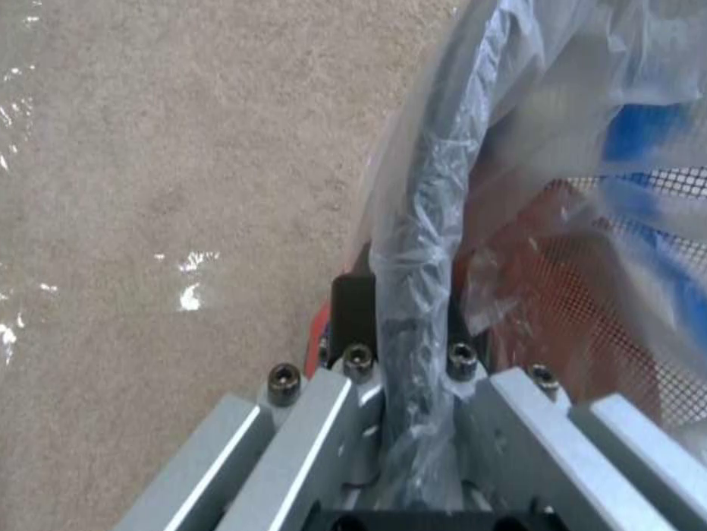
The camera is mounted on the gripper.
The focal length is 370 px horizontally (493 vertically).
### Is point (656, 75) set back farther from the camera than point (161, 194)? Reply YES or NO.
NO

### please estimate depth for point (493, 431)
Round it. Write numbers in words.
Eight centimetres

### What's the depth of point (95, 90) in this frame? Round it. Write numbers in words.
Thirty-seven centimetres

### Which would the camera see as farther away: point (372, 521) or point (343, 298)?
Point (343, 298)

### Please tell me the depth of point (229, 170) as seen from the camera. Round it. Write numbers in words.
Thirty-eight centimetres

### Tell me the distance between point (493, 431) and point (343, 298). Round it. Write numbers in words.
Five centimetres

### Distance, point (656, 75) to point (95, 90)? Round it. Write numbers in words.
Forty-five centimetres

